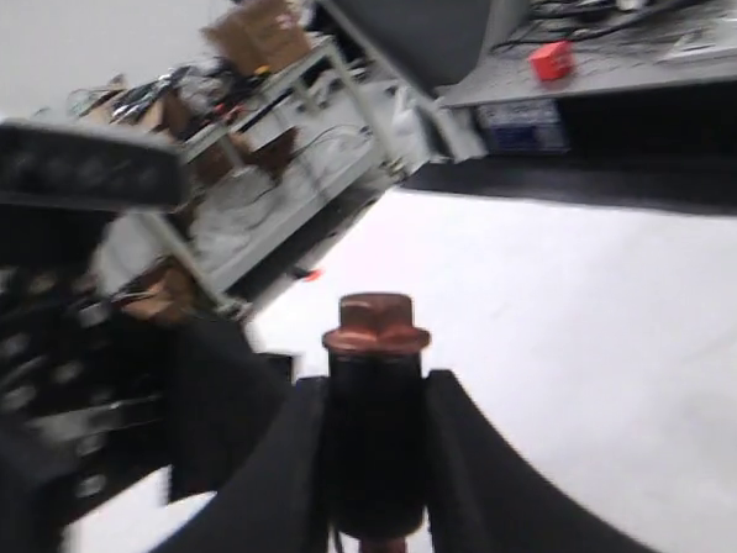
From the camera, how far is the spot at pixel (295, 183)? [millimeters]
approximately 2587 mm
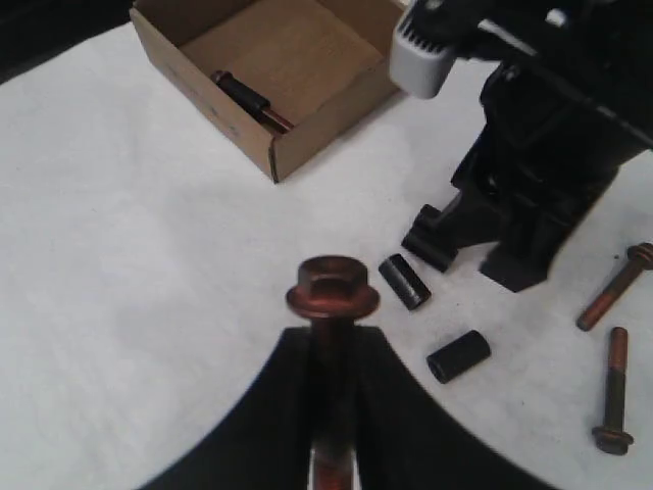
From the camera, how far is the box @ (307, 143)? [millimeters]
approximately 333 mm
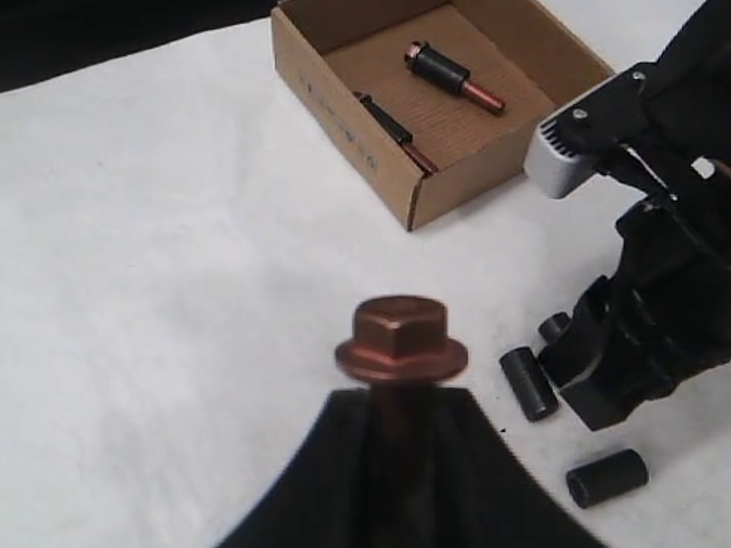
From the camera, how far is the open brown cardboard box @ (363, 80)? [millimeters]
approximately 460 mm
